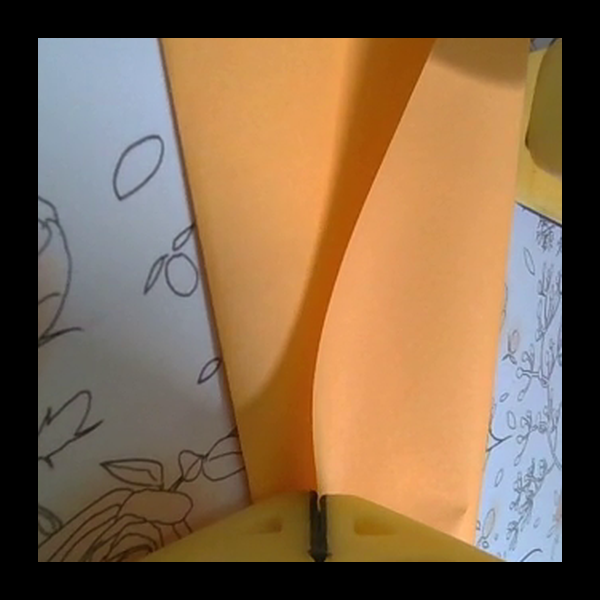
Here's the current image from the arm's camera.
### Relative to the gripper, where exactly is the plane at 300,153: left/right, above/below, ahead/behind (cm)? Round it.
left 0 cm; up 5 cm; forward 1 cm

